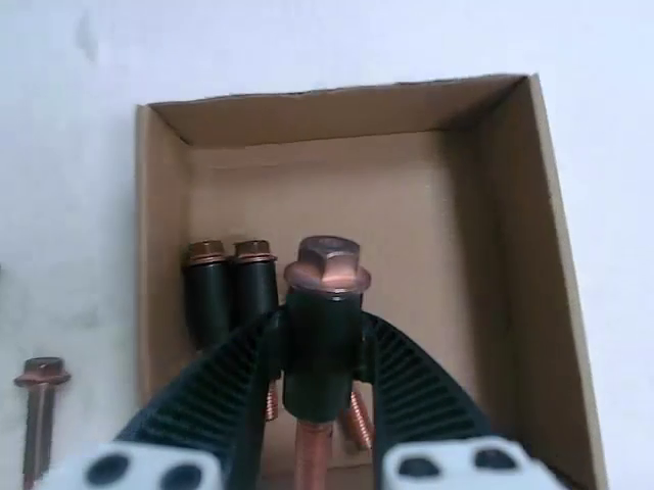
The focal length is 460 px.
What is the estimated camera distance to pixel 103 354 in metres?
0.205

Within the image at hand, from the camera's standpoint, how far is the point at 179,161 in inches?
7.84

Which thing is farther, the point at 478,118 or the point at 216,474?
the point at 478,118

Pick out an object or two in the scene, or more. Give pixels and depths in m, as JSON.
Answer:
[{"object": "cardboard box", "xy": [525, 255], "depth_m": 0.186}]

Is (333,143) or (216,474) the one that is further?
(333,143)

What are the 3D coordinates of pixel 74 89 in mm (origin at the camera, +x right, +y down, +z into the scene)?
(-124, -74, 220)

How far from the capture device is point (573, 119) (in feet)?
0.735

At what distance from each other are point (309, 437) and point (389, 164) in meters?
0.130

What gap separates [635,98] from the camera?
22.7cm

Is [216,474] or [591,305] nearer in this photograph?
[216,474]

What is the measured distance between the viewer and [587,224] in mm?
218

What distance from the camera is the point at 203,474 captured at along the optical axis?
0.072 meters

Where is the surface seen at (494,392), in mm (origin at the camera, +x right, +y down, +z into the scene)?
(70, 65, 205)

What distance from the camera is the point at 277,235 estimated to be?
0.211m

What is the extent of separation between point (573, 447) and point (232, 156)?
0.596 ft

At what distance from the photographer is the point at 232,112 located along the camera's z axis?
0.181 meters

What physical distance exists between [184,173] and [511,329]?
6.32 inches

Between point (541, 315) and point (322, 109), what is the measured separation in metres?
0.118
